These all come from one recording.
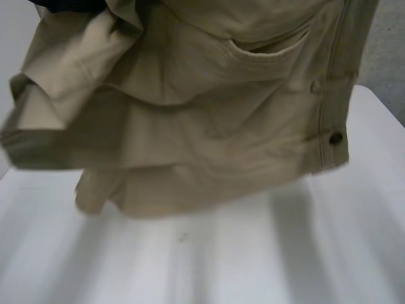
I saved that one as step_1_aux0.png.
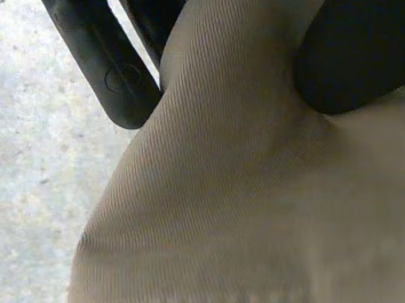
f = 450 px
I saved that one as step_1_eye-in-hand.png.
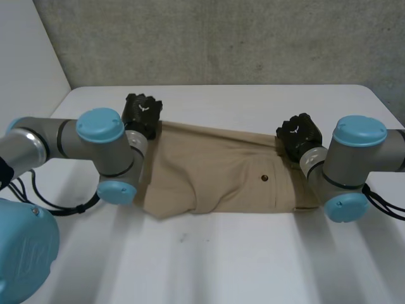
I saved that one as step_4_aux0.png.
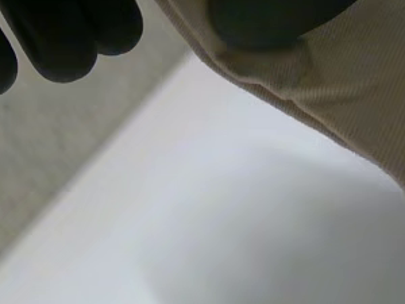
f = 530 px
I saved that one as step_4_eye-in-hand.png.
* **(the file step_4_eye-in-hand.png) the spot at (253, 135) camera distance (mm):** 336
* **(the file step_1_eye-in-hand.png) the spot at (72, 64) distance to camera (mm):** 778
